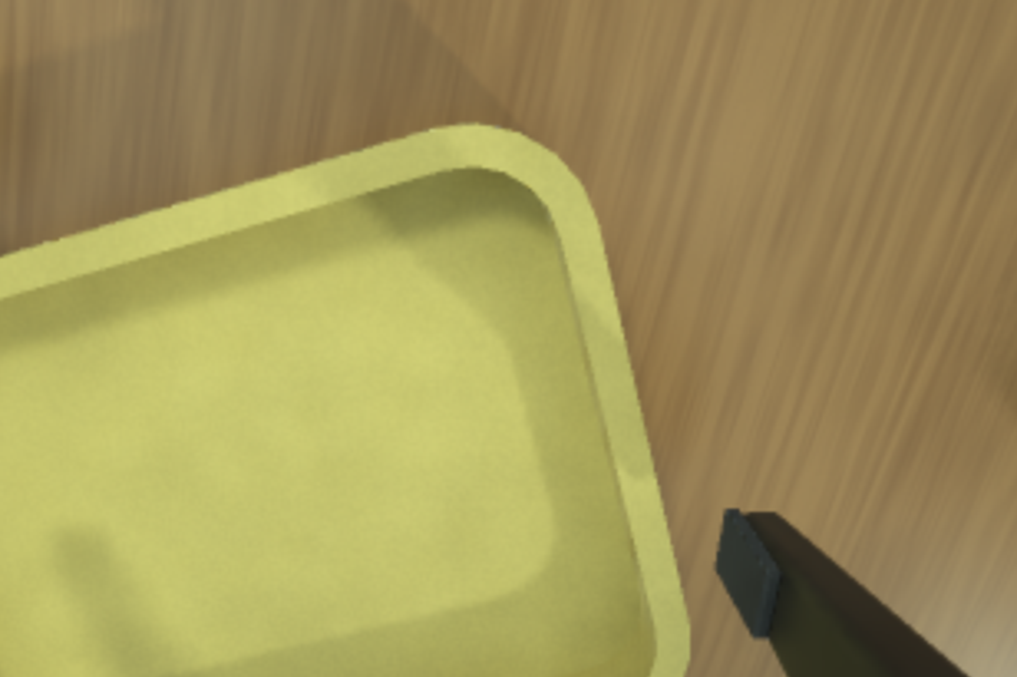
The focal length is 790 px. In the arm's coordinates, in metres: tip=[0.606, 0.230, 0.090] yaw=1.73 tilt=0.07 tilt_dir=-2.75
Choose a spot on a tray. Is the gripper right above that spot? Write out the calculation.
Tray: at (259, 493)
Spot straight below the gripper: (359, 470)
Gap right in the picture: about -0.016 m
Gap up in the picture: about -0.005 m
Picture right, in the arm's axes = (cos(yaw), sin(yaw)) = (cos(1.73), sin(1.73)) = (-0.159, 0.987)
Picture up, in the arm's axes = (-sin(yaw), cos(yaw)) = (-0.987, -0.159)
Move = gap right * picture right + gap up * picture up = -0.016 * (-0.159, 0.987) + (-0.005) * (-0.987, -0.159) = (0.007, -0.015) m
Goal = tip + move = (0.606, 0.230) + (0.007, -0.015) = (0.613, 0.215) m
Length of the move = sqrt(0.007^2 + (-0.015)^2) = 0.017 m
Lined up (within 0.02 m)? 0.017 < 0.02, so yes
